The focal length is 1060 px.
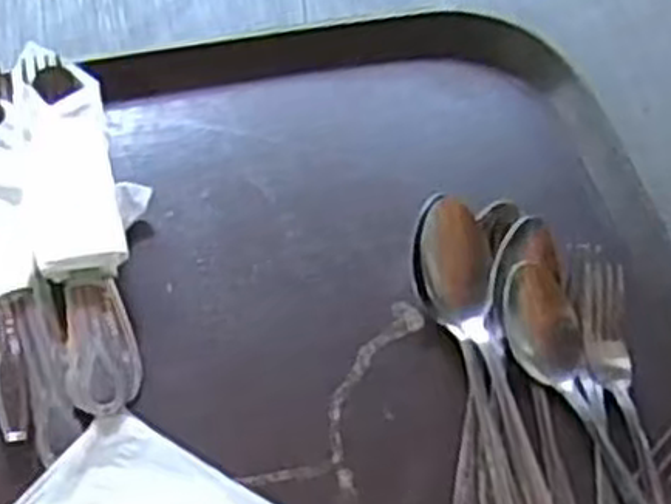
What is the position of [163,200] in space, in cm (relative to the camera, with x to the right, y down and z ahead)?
(-8.4, -2.5, 51.4)

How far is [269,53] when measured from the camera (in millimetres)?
587

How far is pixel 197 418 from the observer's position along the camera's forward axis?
1.499ft

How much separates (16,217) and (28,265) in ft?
0.082

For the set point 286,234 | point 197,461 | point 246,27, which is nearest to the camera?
point 197,461

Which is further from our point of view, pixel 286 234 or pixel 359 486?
pixel 286 234

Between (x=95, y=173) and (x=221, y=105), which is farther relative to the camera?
(x=221, y=105)

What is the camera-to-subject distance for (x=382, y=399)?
0.476 m

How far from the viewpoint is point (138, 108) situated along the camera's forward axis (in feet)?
1.795

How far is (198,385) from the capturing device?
466 millimetres

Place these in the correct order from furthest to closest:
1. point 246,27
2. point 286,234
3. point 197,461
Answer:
1. point 246,27
2. point 286,234
3. point 197,461

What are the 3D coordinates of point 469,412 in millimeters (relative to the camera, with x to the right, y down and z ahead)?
(58, 71, 476)

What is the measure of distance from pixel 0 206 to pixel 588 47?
13.30 inches

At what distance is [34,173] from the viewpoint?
483mm

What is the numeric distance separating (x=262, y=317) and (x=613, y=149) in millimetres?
204

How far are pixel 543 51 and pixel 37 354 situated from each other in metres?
0.307

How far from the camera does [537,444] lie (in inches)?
18.72

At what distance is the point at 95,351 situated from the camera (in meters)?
0.456

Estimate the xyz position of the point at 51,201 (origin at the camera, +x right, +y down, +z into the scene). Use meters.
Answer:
(-0.130, -0.023, 0.478)

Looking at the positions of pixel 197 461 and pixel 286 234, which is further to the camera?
pixel 286 234

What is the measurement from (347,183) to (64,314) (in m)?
0.158

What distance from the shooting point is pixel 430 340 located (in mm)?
490

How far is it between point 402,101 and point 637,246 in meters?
0.142
